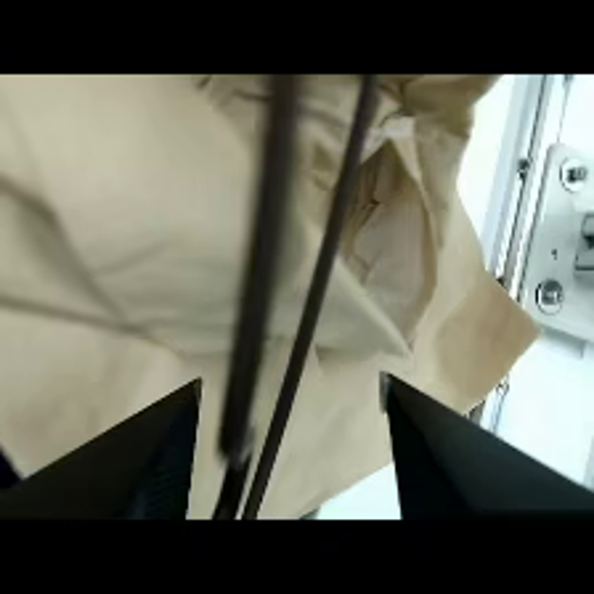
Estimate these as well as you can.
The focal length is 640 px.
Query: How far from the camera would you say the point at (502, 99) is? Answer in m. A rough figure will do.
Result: 0.34 meters.
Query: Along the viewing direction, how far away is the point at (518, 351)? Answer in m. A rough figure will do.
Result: Around 0.31 meters.
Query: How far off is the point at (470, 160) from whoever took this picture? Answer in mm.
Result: It's about 333 millimeters away.
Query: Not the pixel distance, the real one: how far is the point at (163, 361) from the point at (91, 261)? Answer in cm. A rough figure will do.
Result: Roughly 5 centimeters.
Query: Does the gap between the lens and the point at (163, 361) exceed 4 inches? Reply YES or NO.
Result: YES.
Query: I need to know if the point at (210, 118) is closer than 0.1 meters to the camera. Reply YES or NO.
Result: NO.
